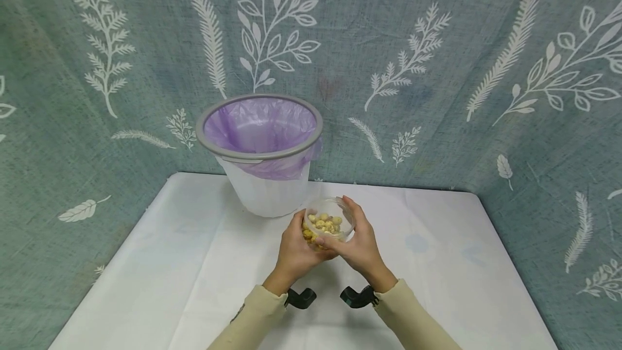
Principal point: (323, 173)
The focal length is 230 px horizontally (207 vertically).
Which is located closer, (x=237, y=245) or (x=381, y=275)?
(x=381, y=275)

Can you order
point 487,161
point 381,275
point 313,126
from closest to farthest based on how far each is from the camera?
1. point 381,275
2. point 313,126
3. point 487,161

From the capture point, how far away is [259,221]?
25.52 inches

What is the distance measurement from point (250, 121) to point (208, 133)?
11.5 centimetres

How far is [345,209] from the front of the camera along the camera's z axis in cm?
48.6

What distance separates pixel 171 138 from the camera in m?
0.680

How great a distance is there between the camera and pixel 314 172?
2.544 feet

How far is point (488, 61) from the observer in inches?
20.13

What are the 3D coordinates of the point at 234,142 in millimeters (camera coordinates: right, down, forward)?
(-219, -86, 579)

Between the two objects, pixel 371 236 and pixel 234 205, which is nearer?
pixel 371 236

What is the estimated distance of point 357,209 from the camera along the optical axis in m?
0.448

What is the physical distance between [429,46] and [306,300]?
0.619m

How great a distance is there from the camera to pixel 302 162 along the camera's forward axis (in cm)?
49.5

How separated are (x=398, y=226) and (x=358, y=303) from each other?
328 mm

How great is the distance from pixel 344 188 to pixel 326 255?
0.359 meters

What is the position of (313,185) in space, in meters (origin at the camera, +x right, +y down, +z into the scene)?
(-0.031, 0.042, 0.763)

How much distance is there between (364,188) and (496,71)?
0.471 meters

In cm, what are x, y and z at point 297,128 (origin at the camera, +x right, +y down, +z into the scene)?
(-6.0, -12.2, 56.6)

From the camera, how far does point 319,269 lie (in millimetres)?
558

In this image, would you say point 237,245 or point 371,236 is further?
point 237,245

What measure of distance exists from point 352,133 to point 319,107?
126 mm

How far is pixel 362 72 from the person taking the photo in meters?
0.554

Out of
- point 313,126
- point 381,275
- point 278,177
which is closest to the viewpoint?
point 381,275
